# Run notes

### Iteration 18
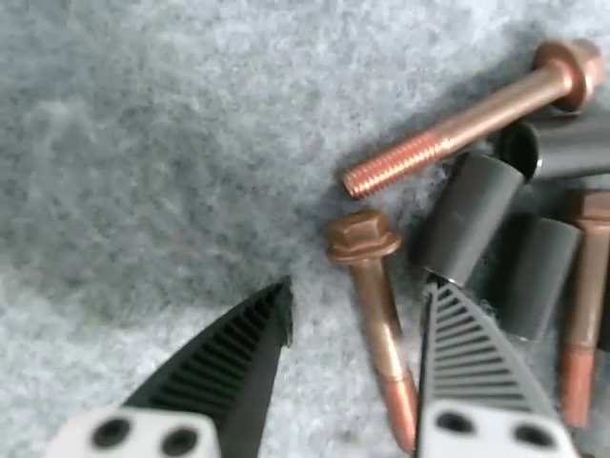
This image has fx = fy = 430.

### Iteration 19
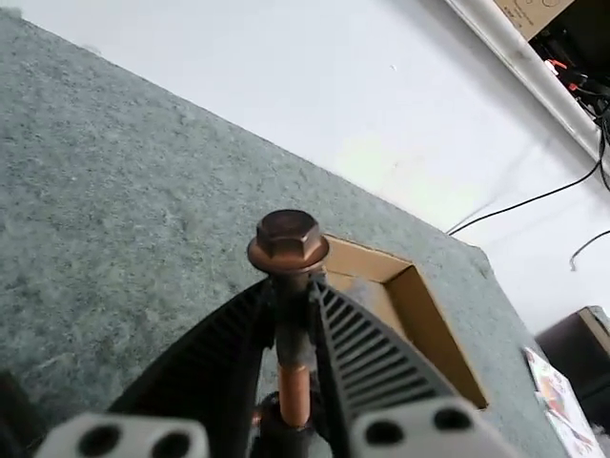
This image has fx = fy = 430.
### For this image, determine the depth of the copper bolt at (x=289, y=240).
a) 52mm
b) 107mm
b)

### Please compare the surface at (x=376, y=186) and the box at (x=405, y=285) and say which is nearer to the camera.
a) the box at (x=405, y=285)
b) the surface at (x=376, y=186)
a)

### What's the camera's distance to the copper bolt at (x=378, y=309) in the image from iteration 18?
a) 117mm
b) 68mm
a)

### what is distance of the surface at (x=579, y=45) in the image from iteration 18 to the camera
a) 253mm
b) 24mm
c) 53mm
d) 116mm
d)

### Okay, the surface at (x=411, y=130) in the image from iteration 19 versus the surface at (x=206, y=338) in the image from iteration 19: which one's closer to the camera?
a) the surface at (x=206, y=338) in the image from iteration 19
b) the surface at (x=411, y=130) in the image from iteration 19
a)

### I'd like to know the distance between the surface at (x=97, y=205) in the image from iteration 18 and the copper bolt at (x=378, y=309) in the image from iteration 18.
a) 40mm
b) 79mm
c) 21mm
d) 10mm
b)

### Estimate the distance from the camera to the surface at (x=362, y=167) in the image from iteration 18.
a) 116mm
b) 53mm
a)

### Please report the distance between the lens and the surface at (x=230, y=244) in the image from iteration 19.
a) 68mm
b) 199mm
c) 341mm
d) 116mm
c)

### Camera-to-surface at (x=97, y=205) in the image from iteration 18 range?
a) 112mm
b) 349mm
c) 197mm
a)

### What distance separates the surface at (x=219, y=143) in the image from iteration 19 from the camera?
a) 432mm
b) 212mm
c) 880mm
a)

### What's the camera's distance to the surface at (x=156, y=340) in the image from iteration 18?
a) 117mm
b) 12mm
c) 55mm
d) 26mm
a)

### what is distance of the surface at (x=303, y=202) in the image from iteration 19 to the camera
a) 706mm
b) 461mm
b)

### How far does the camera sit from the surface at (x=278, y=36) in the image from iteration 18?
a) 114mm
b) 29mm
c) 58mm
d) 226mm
a)

